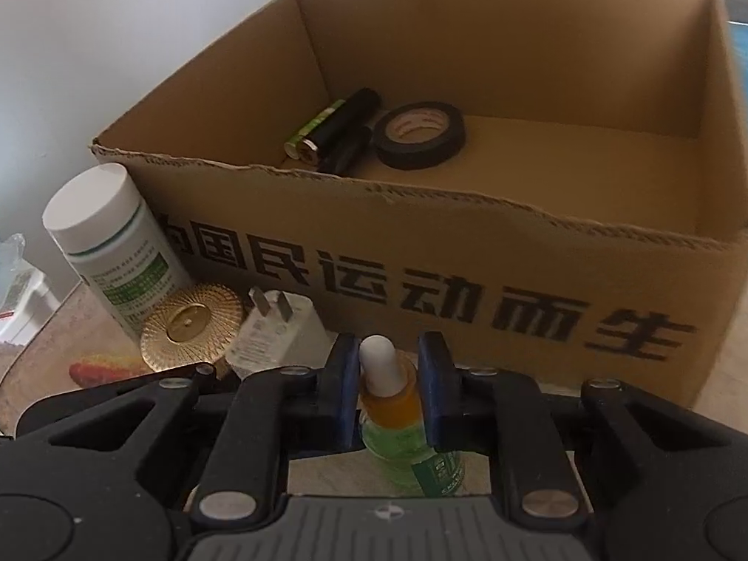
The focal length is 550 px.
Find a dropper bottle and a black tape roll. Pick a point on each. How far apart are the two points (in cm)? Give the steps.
Dropper bottle: pixel (392, 415), depth ~ 12.4 cm
Black tape roll: pixel (420, 135), depth ~ 37.8 cm
Gap across the image ~ 10.3 cm
Depth gap = 37.8 - 12.4 = 25.4 cm
Distance = sqrt(gap across the image**2 + depth gap**2) = sqrt(10.3**2 + 25.4**2) = 27.4 cm
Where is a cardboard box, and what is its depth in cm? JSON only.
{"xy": [588, 239], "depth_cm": 15.1}
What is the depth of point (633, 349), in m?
0.18
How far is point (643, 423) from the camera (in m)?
0.08
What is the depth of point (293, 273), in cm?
24.0
